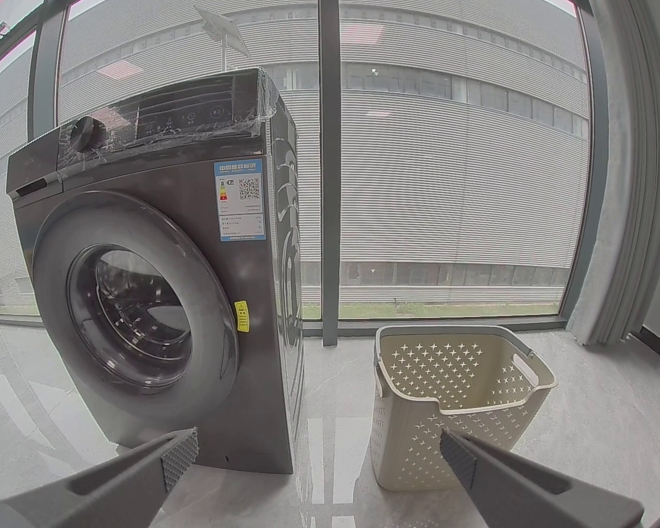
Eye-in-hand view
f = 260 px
- Guess how far the surface at x=421, y=80 is from the lens.
a: 43 cm
b: 93 cm
- b
- Give me the depth of the surface at x=401, y=137.
a: 148 cm
b: 100 cm
- b
- How far into the scene is the surface at x=237, y=213, counting from the camera?
a: 22 cm
b: 15 cm
c: 35 cm
- c
- How far does the camera sit from the surface at x=483, y=221?
a: 192 cm
b: 112 cm
- b
